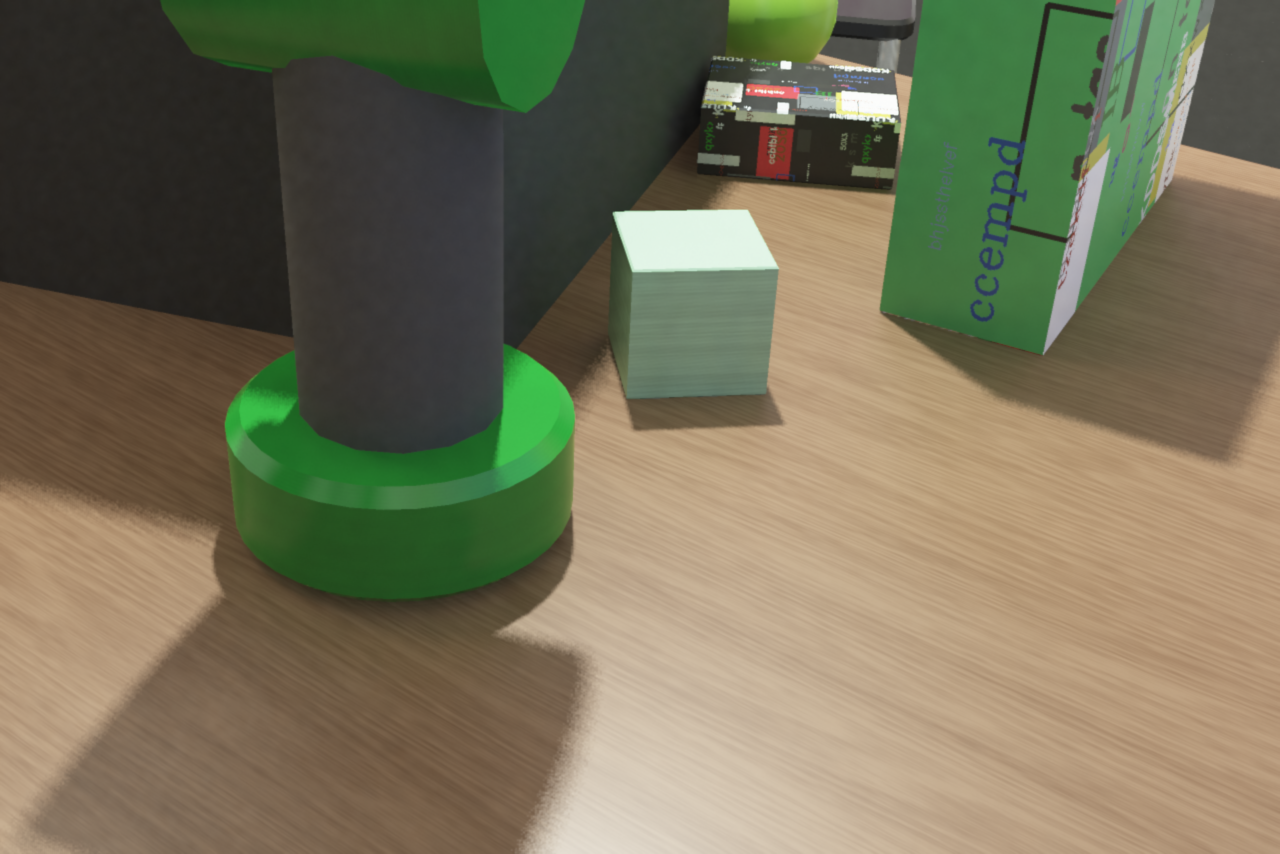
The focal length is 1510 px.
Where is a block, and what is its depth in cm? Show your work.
Pixel: (691, 303)
Edges: (693, 211), (693, 396)
Apparent span = 396 - 211 = 185 px
True span ≈ 6.1 cm
Depth = focal length · true span / apparent span = 1510 · 6.1 / 185 = 49.8 cm
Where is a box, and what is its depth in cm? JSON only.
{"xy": [799, 123], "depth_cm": 63.0}
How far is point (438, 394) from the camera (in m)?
0.375
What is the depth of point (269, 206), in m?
0.481
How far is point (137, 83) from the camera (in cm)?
47.3
